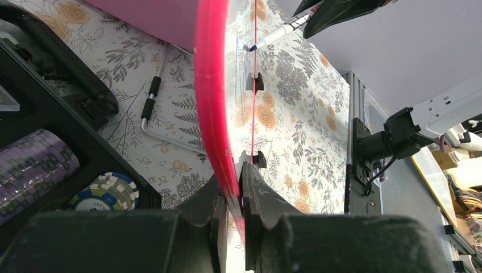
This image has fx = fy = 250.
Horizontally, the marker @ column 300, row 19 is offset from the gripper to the right.
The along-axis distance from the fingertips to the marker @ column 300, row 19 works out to 0.133 metres.
